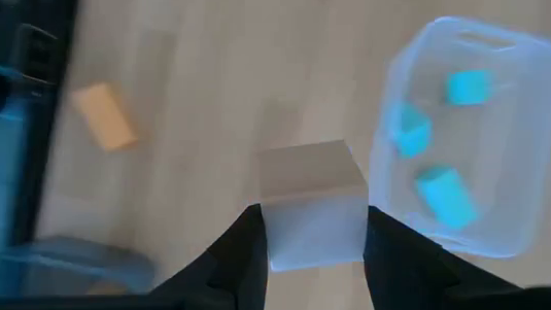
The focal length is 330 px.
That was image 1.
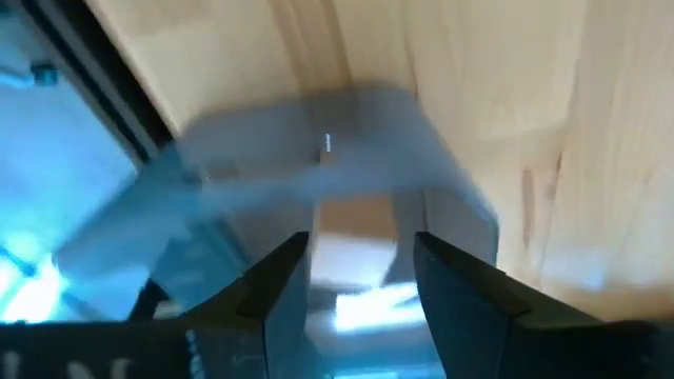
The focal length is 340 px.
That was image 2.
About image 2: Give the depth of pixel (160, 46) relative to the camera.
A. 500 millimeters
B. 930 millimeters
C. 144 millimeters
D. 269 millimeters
C. 144 millimeters
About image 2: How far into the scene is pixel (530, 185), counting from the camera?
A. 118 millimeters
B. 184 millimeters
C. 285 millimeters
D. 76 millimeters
B. 184 millimeters
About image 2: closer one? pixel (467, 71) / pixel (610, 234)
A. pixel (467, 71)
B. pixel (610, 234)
A. pixel (467, 71)
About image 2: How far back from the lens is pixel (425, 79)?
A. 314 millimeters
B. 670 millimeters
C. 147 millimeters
C. 147 millimeters
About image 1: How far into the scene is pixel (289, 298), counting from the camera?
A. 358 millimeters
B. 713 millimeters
A. 358 millimeters
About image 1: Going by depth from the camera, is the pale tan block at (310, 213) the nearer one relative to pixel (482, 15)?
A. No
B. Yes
B. Yes
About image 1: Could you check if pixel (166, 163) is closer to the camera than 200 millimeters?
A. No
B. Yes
A. No
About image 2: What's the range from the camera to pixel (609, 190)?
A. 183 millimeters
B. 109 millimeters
A. 183 millimeters
